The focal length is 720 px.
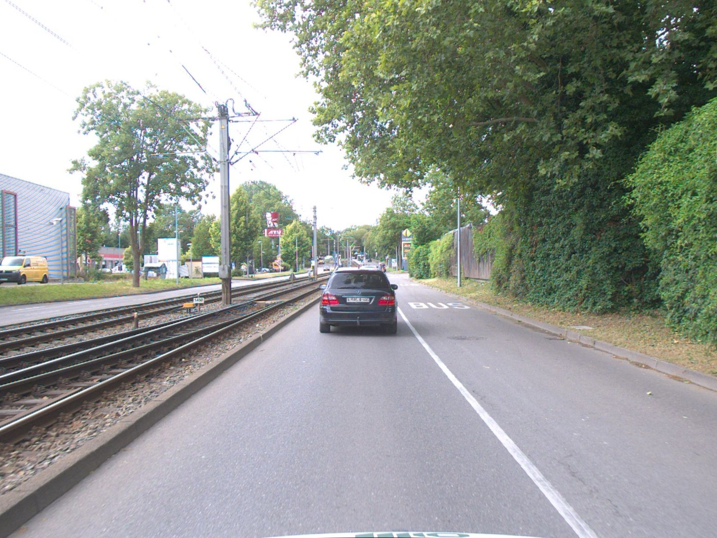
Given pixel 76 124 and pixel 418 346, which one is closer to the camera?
pixel 418 346

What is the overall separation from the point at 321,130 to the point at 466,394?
15.1 m

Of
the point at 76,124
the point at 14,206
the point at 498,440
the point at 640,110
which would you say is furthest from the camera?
the point at 14,206

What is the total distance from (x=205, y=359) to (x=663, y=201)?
8396 millimetres

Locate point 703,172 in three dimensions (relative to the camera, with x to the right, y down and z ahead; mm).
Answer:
(5244, -1389, 10871)

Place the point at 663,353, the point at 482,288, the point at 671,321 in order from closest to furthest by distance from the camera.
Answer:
the point at 663,353 < the point at 671,321 < the point at 482,288

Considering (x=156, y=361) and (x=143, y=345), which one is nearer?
(x=156, y=361)

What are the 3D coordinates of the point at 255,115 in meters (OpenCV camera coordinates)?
(-4.00, -5.70, 28.24)

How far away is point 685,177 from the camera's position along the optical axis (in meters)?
11.9

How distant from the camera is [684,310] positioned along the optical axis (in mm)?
13105

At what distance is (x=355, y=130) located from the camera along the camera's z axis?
68.3 ft

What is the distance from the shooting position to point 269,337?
15090 mm

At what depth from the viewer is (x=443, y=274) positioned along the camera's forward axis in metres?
55.0

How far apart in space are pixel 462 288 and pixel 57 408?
113 ft

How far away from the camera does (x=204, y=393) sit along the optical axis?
28.8 ft

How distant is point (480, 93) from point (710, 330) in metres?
6.71

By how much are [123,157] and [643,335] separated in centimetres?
4153

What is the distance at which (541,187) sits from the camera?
72.4 feet

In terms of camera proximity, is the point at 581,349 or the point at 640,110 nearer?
the point at 581,349

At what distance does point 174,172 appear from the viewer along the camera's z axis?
53.7 meters

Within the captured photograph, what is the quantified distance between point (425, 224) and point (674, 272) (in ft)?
189

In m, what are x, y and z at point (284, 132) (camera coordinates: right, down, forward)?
(-3.04, -5.37, 29.76)

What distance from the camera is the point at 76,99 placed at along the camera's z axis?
171 feet
